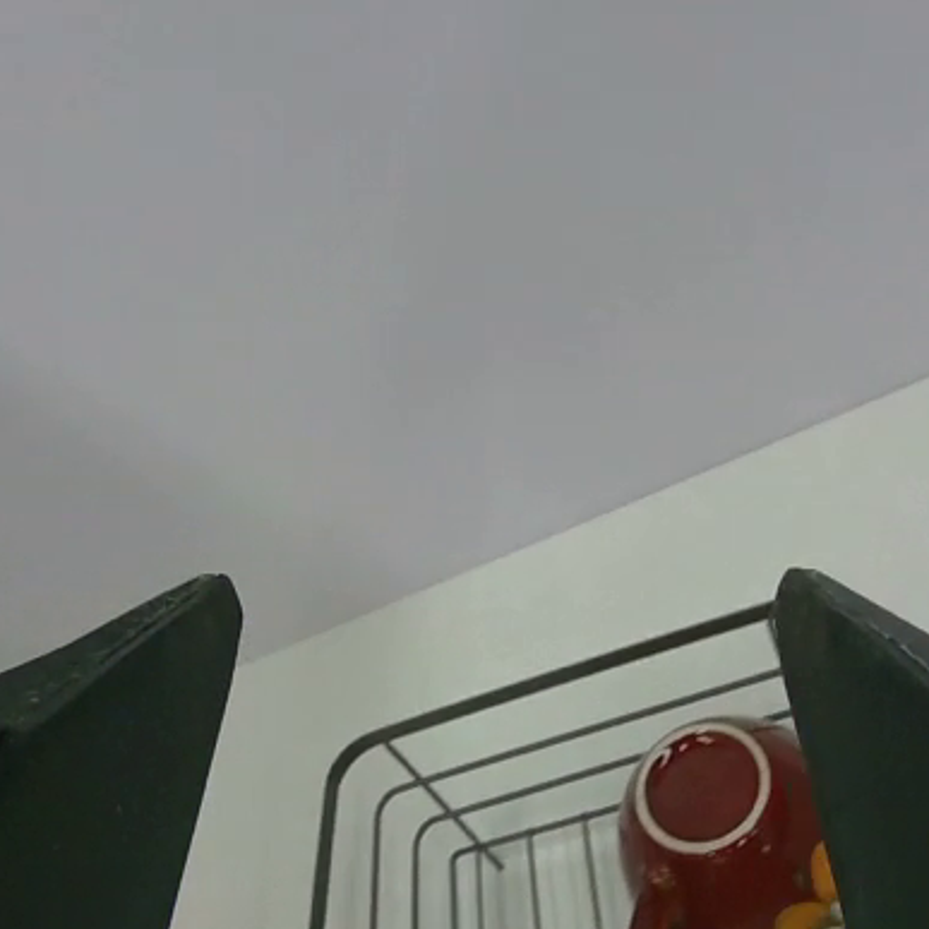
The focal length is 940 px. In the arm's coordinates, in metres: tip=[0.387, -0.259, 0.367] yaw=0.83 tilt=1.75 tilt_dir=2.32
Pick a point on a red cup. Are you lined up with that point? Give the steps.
Red cup: at (726, 858)
Where the gripper would land if lowered straight down: below the image
Gap right in the image ≈ -0.013 m
Gap up in the image ≈ 0.081 m
Image right, in the arm's axes = (cos(yaw), sin(yaw)) = (cos(0.83), sin(0.83)) = (0.675, 0.738)
Image up, in the arm's axes = (-sin(yaw), cos(yaw)) = (-0.738, 0.675)
Move = gap right · image right + gap up · image up = -0.013 · (0.675, 0.738) + 0.081 · (-0.738, 0.675) = (-0.069, 0.045) m
Target = tip + move = (0.387, -0.259) + (-0.069, 0.045) = (0.318, -0.214) m
Length of the move = √((-0.069)² + 0.045²) = 0.082 m
Lined up (within 0.02 m)? 0.082 ≥ 0.02, so no
